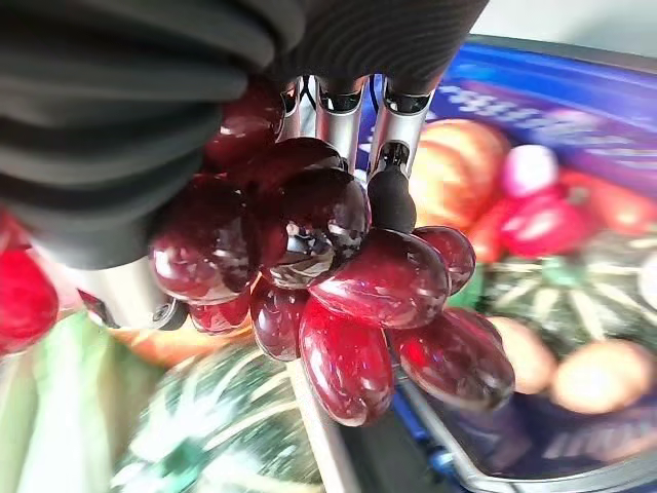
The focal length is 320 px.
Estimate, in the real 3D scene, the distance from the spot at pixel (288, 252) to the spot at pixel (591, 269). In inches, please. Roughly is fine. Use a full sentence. The spot at pixel (591, 269) lies at a distance from the spot at pixel (288, 252) of about 18 in.
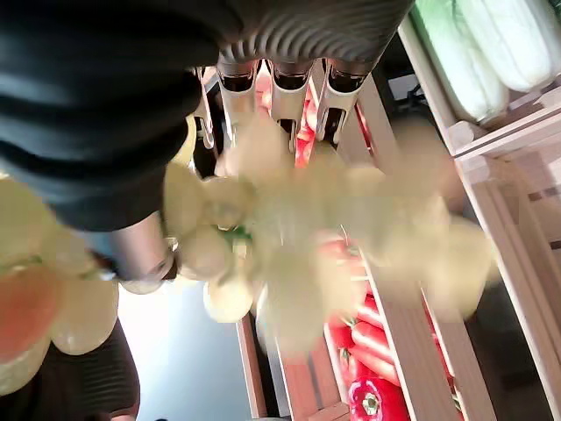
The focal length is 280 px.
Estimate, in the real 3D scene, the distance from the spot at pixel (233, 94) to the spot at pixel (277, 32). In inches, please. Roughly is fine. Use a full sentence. The spot at pixel (277, 32) lies at a distance from the spot at pixel (233, 94) of about 3 in.
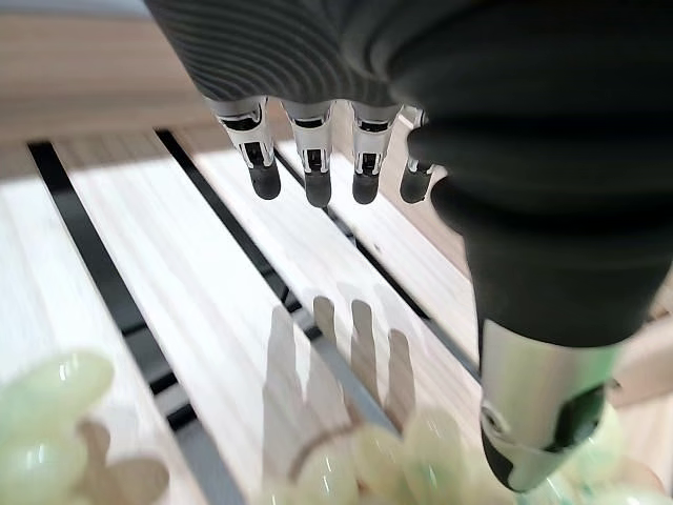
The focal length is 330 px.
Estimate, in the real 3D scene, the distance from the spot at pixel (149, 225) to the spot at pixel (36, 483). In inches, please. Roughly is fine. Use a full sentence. The spot at pixel (36, 483) lies at a distance from the spot at pixel (149, 225) of about 6 in.
